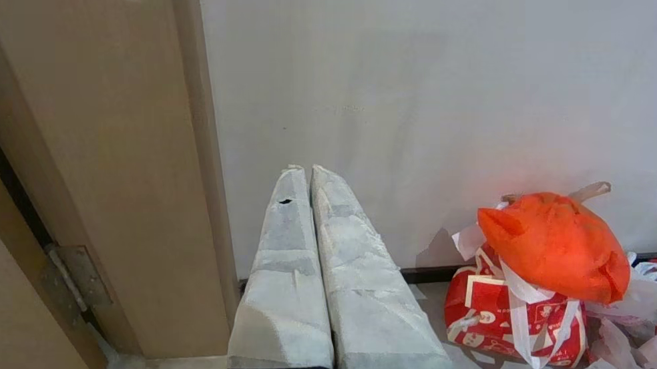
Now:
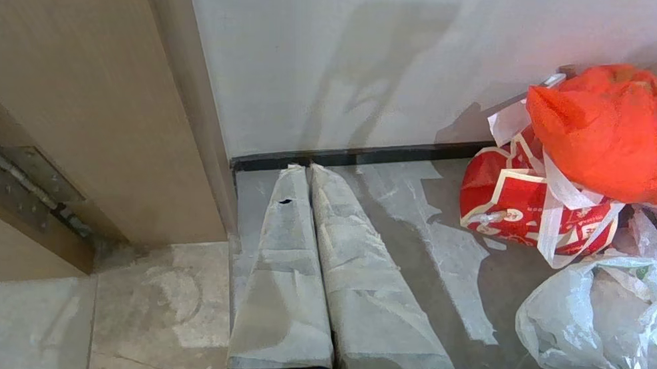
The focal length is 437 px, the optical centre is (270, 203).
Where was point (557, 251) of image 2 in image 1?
[535, 353]
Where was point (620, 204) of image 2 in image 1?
[574, 302]
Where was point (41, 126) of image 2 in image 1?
[97, 224]
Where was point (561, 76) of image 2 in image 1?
[505, 203]
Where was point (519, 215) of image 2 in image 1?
[491, 316]
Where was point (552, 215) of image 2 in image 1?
[519, 314]
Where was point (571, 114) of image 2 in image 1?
[511, 225]
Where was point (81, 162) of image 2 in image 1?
[120, 259]
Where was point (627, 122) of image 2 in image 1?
[556, 230]
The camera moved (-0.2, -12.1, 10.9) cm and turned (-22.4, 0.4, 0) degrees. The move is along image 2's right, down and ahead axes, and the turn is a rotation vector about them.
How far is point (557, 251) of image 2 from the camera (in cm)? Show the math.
Same point in image 1: (535, 353)
Lens distortion: small
With the camera's turn undone = (535, 353) rotated by (22.4, -0.4, 0) degrees = (517, 176)
Parallax in y = 176 - 251 = -75 px
Pixels from centre = 176 - 203 = -27 px
Depth = (focal length * move down - pixels from centre * move ahead) / parallax = (437 * (-12.1) - (-27) * 10.9) / (-75) = (-5287.7 - (-294.3)) / (-75) = -4993.4 / (-75) = 66.6 cm
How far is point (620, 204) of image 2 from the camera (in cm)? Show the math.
Same point in image 1: (574, 302)
Lens distortion: small
With the camera's turn undone = (574, 302) rotated by (22.4, -0.4, 0) degrees = (566, 129)
Parallax in y = 129 - 204 = -75 px
Pixels from centre = 129 - 203 = -74 px
Depth = (focal length * move down - pixels from centre * move ahead) / parallax = (437 * (-12.1) - (-74) * 10.9) / (-75) = (-5287.7 - (-806.6)) / (-75) = -4481.1 / (-75) = 59.7 cm
